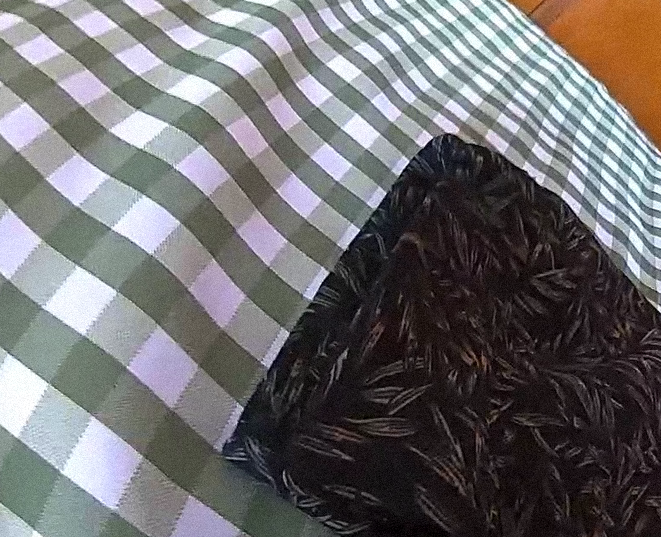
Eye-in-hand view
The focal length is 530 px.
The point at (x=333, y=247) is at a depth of 179 mm.
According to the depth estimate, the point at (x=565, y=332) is 190 mm from the camera.
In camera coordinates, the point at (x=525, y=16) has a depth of 457 mm.
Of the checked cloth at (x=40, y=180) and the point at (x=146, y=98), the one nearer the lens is the checked cloth at (x=40, y=180).
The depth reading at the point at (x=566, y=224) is 217 mm.
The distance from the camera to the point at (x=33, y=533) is 92 mm.
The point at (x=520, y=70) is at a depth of 373 mm.
